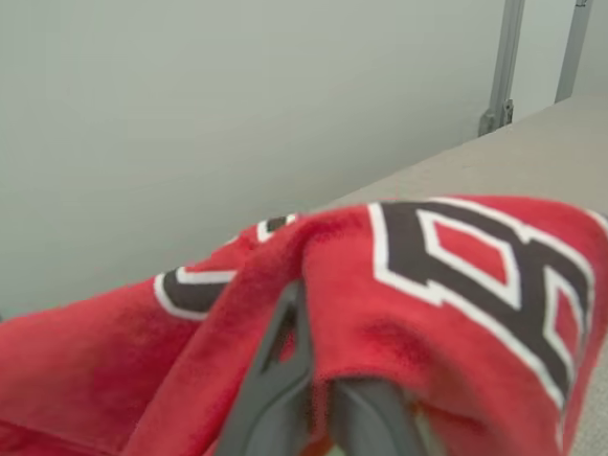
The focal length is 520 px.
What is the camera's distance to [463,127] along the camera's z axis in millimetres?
1146

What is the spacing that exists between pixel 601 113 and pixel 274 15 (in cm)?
47.9

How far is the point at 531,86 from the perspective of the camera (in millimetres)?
1144

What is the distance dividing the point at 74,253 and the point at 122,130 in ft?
0.546

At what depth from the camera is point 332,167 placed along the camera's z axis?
91.0 cm

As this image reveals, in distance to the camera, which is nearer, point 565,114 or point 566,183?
point 566,183

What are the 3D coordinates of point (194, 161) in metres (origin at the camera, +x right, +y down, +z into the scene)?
(-0.151, -0.091, 0.717)

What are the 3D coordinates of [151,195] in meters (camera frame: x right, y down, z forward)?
(-0.204, -0.043, 0.693)

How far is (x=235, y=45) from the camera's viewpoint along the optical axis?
69.8 cm

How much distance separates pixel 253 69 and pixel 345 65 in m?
0.181

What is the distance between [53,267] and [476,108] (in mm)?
921

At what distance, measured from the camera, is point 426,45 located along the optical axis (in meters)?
0.960

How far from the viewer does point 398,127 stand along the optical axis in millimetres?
995

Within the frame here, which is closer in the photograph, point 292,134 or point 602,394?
point 602,394

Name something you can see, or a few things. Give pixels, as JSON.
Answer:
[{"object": "numbered jersey", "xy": [475, 276]}]

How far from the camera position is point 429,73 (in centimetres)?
99.6

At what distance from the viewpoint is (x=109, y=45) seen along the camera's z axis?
591 millimetres

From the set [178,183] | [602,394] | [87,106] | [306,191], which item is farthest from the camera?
[306,191]
